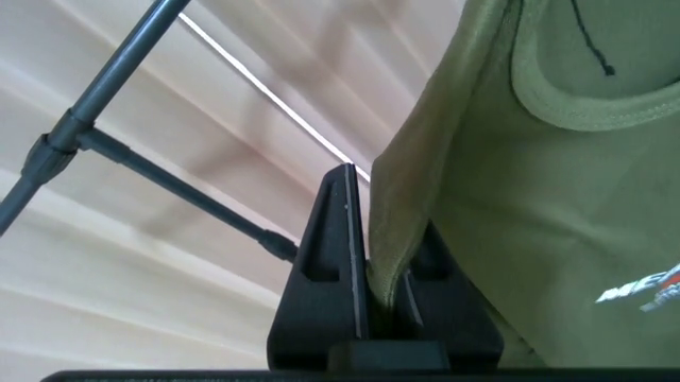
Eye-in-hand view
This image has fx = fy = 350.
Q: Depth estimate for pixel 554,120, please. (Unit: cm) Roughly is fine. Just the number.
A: 18
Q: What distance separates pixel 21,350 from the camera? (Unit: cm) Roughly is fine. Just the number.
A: 69
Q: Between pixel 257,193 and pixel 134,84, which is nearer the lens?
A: pixel 134,84
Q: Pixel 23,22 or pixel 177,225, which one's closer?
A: pixel 23,22
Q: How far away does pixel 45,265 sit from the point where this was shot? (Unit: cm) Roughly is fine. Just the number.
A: 62
